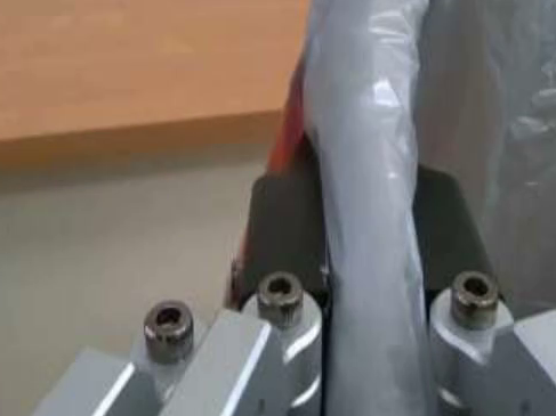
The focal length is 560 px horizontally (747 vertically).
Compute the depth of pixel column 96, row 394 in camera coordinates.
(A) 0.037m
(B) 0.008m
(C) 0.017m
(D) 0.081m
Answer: D
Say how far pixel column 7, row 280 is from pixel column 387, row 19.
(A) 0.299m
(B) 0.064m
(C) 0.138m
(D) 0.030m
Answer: A
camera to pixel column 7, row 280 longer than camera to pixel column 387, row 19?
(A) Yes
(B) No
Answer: A
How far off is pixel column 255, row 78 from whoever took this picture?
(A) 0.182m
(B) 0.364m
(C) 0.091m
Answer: B
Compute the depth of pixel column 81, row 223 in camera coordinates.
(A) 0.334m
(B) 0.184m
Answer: A
